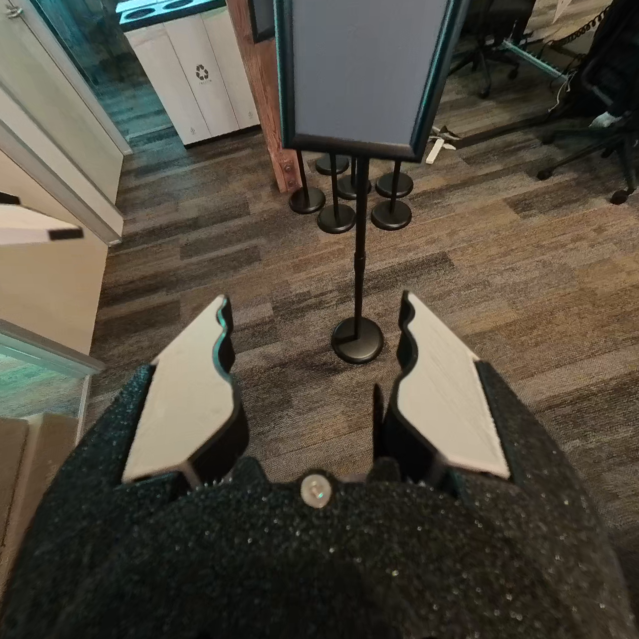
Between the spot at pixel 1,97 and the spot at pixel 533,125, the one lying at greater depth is the spot at pixel 533,125.
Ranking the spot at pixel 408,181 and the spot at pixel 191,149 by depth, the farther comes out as the spot at pixel 191,149.
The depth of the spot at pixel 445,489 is 0.06 m.
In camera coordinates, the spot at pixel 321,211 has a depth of 1.71 m.
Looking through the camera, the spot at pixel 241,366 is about 1.30 m away.
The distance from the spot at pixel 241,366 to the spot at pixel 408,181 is 1.55 m.
